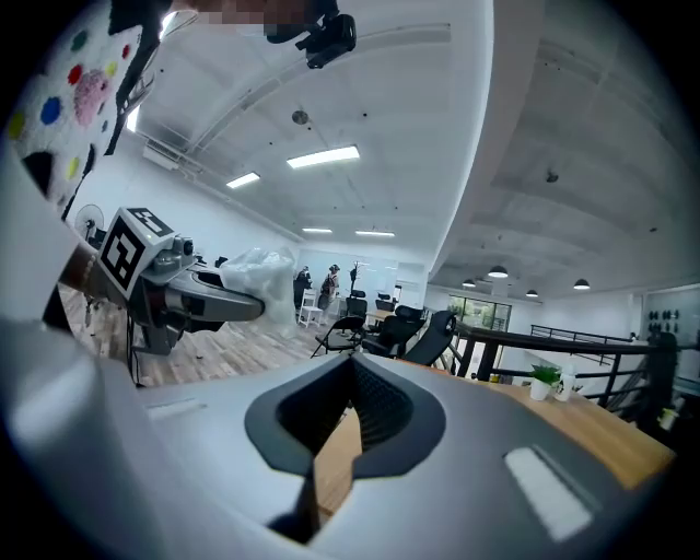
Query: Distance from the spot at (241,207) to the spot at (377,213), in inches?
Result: 176.9
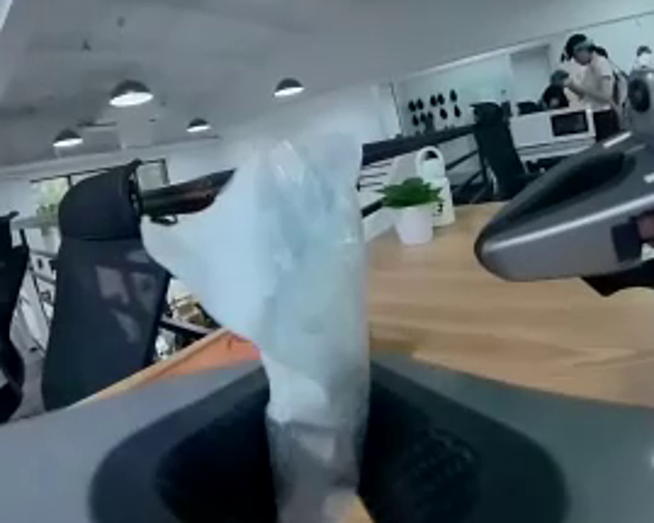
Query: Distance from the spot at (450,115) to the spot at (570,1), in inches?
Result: 103.9
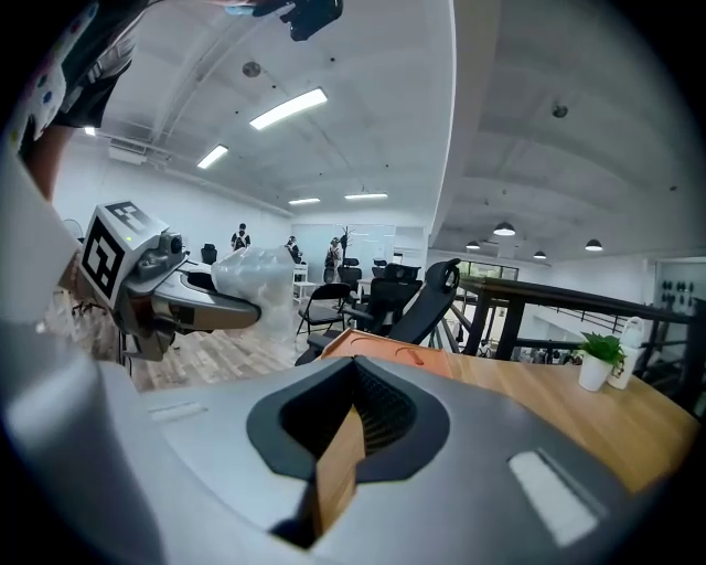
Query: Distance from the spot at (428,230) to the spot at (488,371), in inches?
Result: 201.5
